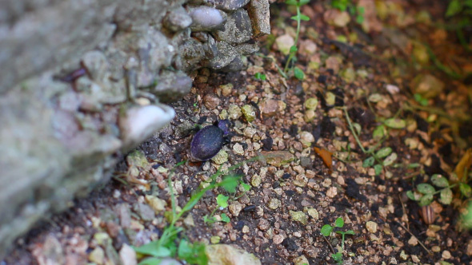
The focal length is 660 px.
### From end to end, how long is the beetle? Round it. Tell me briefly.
That's around 1 inch.

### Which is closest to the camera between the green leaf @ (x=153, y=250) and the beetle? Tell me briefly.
Should be the green leaf.

